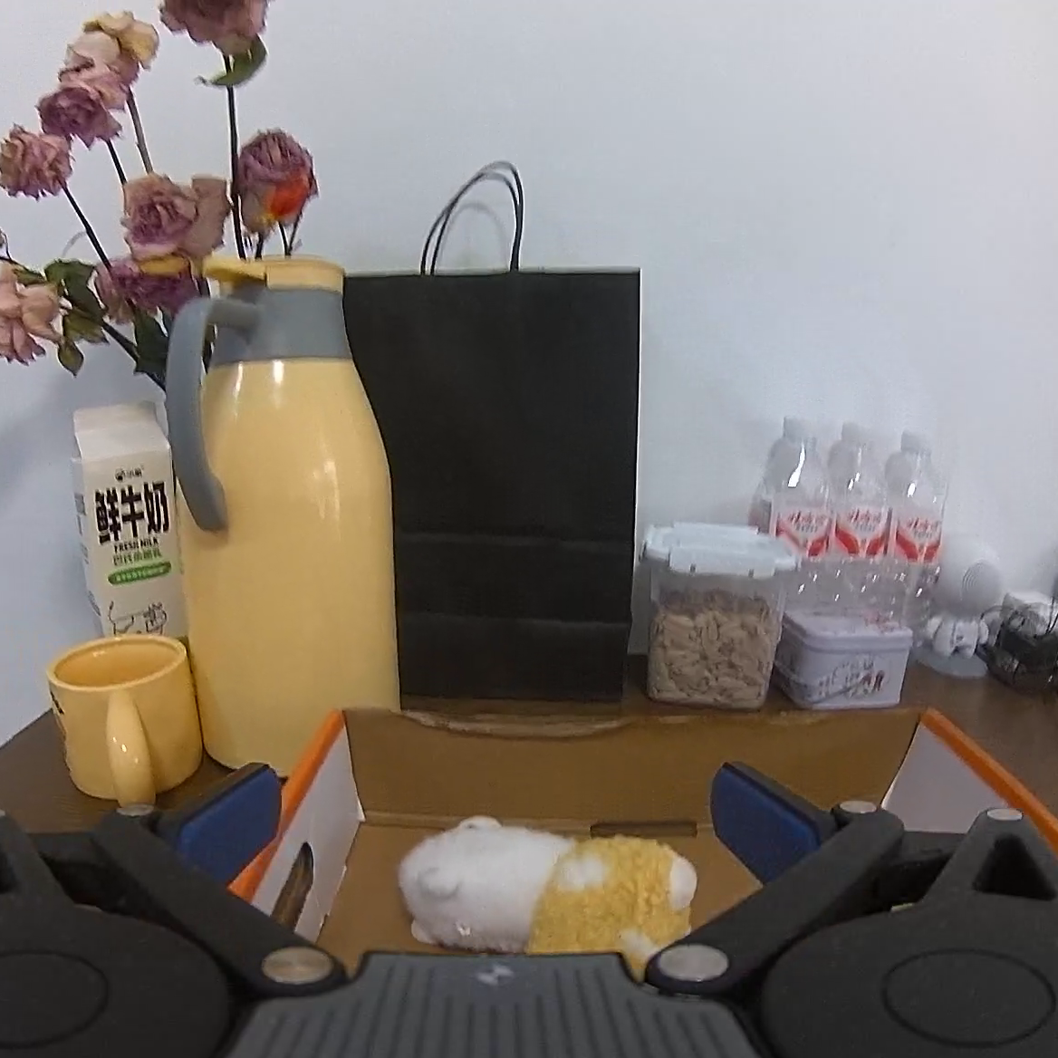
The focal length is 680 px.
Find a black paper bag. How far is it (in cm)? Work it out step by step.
Pixel: (499, 382)
Edge pixels: (492, 273), (492, 697)
Size in the image = 697 - 273 = 424 px
Actual size ≈ 32.3 cm
Distance from the camera = focal length * actual size / size in the image = 680 * 32.3 / 424 = 51.8 cm
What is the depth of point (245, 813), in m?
0.12
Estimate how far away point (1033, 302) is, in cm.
50.3
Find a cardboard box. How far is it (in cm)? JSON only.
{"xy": [378, 779], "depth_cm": 34.8}
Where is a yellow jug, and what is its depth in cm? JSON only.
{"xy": [283, 472], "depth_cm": 35.5}
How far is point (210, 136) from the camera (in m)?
0.51
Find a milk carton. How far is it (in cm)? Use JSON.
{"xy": [127, 501], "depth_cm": 44.2}
